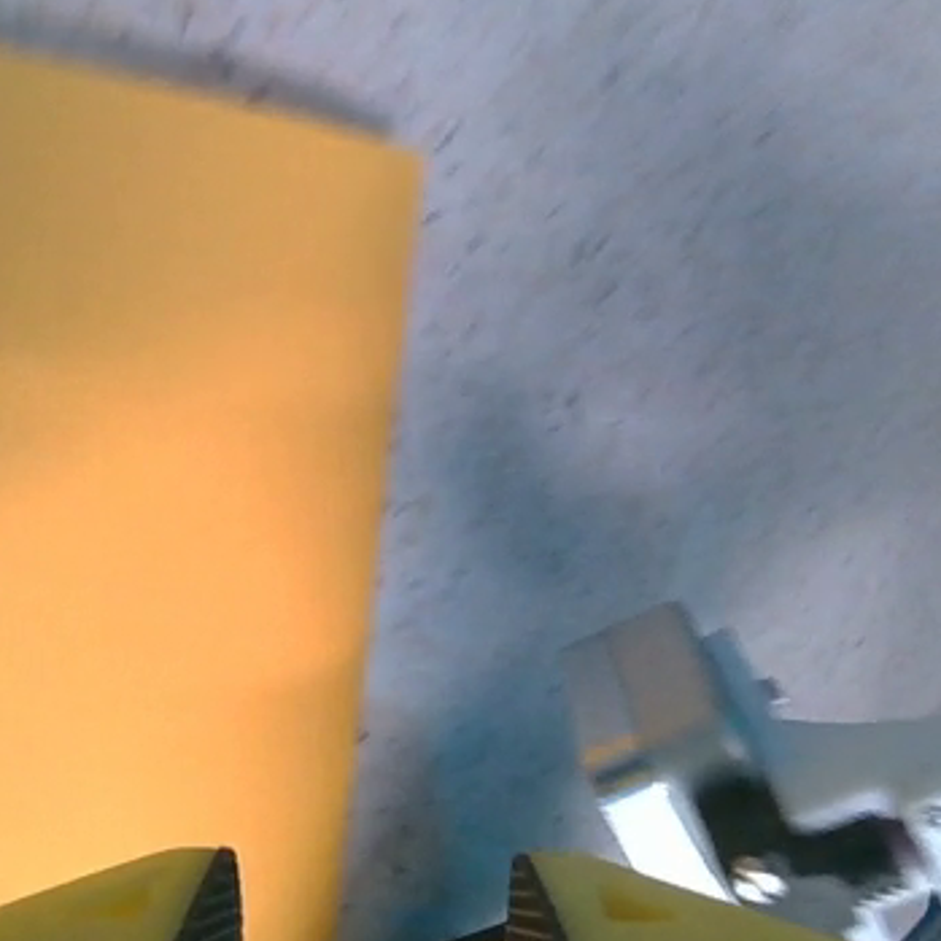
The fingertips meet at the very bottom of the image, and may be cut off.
Moving straight along its axis, the tool tip reaches the level of the paper at (63, 462) after 6.6 cm.
Aligning the TCP with the paper at (63, 462) requires a shift to the left.
